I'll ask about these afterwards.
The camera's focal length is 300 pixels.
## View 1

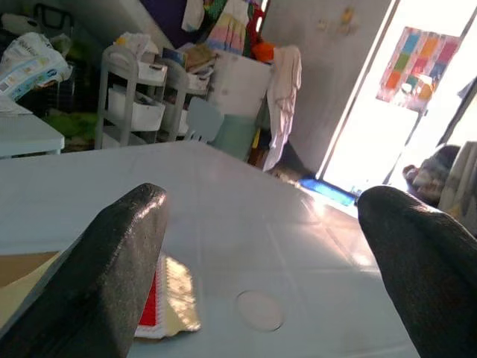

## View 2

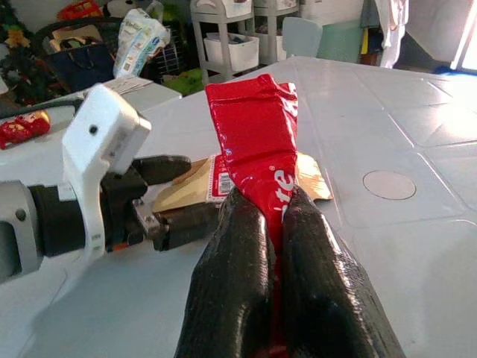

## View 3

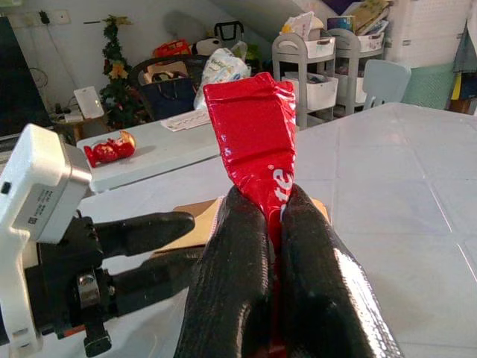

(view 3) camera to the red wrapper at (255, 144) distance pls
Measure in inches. 3.5 in
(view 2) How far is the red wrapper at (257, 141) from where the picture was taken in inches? 3.4 in
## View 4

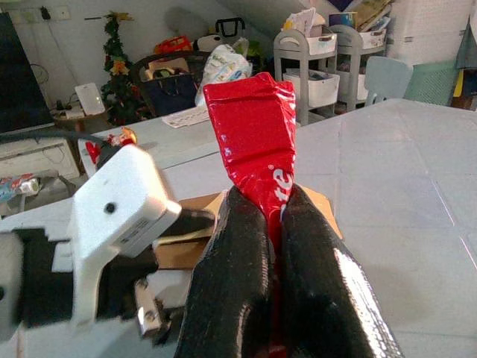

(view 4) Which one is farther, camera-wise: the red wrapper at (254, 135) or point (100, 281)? point (100, 281)
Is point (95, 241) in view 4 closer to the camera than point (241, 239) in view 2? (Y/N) N
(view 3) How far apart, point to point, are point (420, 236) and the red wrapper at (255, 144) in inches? 10.2 in
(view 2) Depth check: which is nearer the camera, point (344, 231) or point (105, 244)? point (105, 244)
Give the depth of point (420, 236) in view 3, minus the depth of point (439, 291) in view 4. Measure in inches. 2.2 in
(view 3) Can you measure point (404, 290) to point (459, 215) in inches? 5.1 in
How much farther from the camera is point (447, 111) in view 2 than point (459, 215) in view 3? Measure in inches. 4.4 in
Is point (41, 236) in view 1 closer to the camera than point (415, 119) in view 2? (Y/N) Y
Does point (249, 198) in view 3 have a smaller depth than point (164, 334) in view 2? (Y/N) Y
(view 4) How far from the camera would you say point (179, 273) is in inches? 9.9 in
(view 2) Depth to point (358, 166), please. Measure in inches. 12.7 in
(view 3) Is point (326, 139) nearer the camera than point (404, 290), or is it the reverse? point (404, 290)
